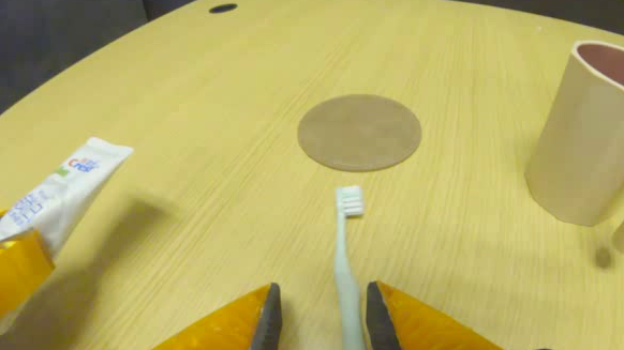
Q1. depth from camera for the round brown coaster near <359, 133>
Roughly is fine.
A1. ~10 inches.

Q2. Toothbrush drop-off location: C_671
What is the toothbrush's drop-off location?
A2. C_671

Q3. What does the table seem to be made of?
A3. It seems to be made of light wood or a wood-look laminate.

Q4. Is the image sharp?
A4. No, the image is slightly soft and blurry.

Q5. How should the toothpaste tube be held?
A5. Gently, without squeezing it.

